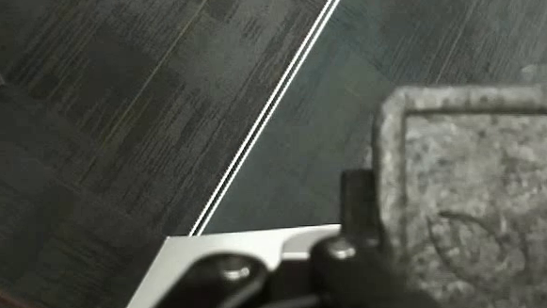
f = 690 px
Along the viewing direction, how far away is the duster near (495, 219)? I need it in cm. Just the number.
14.2

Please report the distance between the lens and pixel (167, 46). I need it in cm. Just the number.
145.3

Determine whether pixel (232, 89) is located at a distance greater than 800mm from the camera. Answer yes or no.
yes

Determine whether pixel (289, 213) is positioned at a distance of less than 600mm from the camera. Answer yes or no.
no

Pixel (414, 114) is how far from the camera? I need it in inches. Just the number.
5.8

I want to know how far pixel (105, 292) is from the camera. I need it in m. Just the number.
1.341

